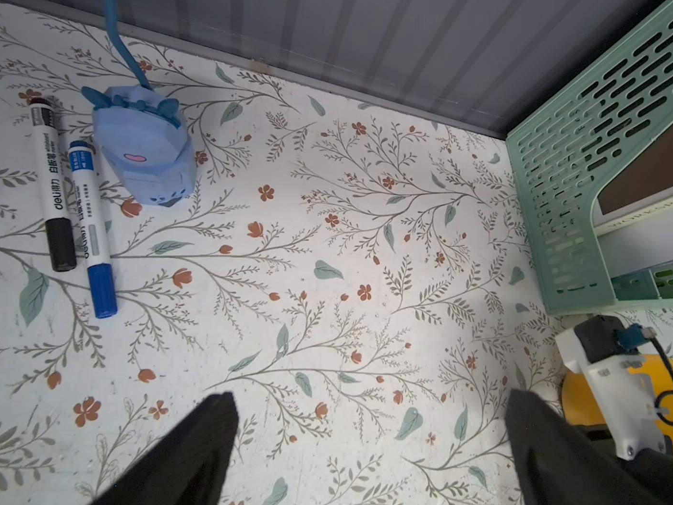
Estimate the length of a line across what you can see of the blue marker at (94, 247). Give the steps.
True size: about 14.0 cm
Endpoints: (78, 141), (106, 317)
Size in pixels = sqrt((106 - 78)^2 + (317 - 141)^2) = 178 px
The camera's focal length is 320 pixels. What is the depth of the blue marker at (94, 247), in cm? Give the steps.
Depth = focal length * true size / size in pixels = 320 * 14.0 / 178 = 25.2 cm
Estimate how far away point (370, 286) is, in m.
0.34
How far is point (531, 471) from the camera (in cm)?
8.1
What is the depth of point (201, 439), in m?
0.08
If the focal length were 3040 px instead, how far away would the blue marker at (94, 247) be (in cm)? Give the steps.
Depth = focal length * true size / size in pixels = 3040 * 14.0 / 178 = 239.1 cm
